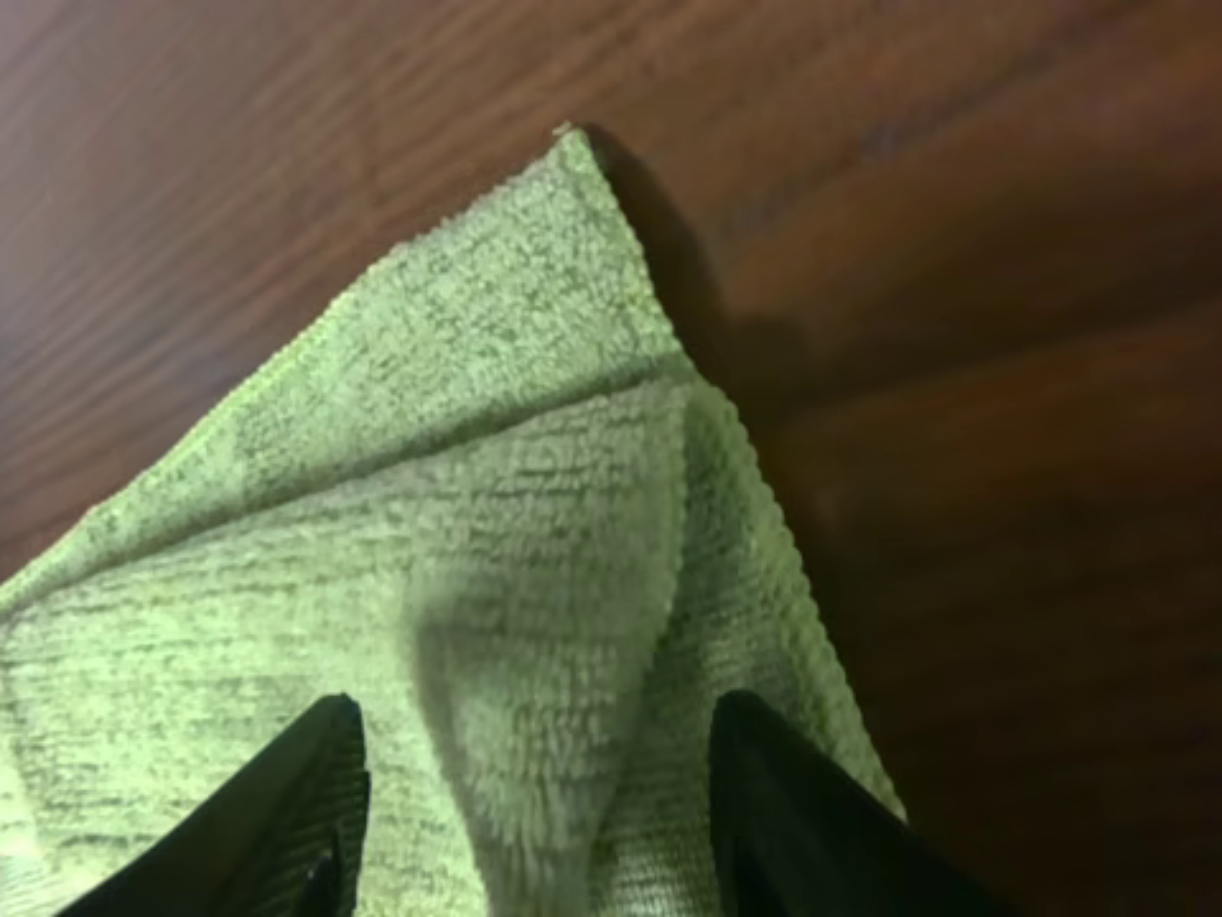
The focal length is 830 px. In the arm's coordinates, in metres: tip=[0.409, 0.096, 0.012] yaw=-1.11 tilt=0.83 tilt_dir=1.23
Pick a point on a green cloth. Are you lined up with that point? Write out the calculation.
Green cloth: at (459, 533)
Going straight down, the gripper lands at: (529, 757)
Offset right in the image ≈ -0.009 m
Offset up in the image ≈ 0.026 m
Image right, in the arm's axes = (cos(yaw), sin(yaw)) = (cos(-1.11), sin(-1.11)) = (0.445, -0.896)
Image up, in the arm's axes = (-sin(yaw), cos(yaw)) = (0.896, 0.445)
Move = offset right × image right + offset up × image up = -0.009 × (0.445, -0.896) + 0.026 × (0.896, 0.445) = (0.019, 0.020) m
New position = tip + move = (0.409, 0.096) + (0.019, 0.020) = (0.428, 0.116) m
Length of the move = √(0.019² + 0.020²) = 0.028 m
Lined up (within 0.02 m)? 0.028 ≥ 0.02, so no
